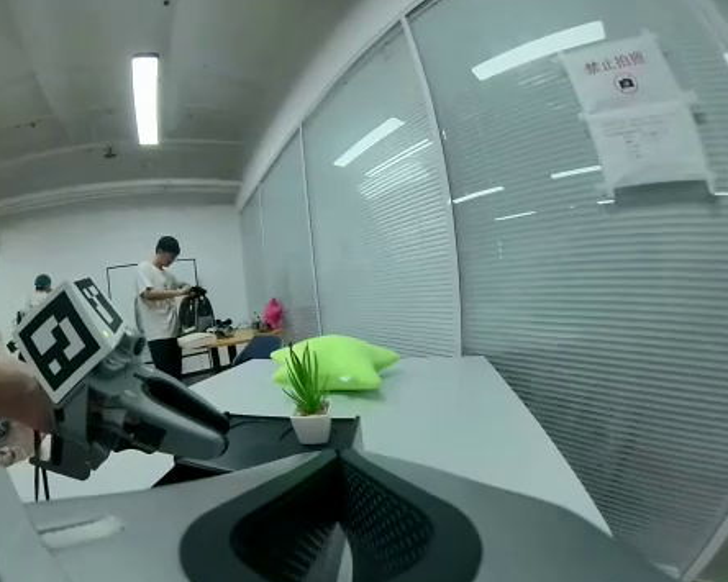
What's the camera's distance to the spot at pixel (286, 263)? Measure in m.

The spot at pixel (286, 263) sits 2.13 m from the camera.

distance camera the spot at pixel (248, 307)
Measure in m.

The image puts the spot at pixel (248, 307) at a depth of 3.39 m.

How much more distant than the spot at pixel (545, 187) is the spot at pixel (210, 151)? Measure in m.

Seen from the camera, the spot at pixel (210, 151) lies further off than the spot at pixel (545, 187) by about 2.43 m.

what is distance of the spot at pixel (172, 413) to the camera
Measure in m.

In this image, the depth of the spot at pixel (172, 413) is roughly 0.15 m.

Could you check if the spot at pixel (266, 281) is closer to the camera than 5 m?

Yes

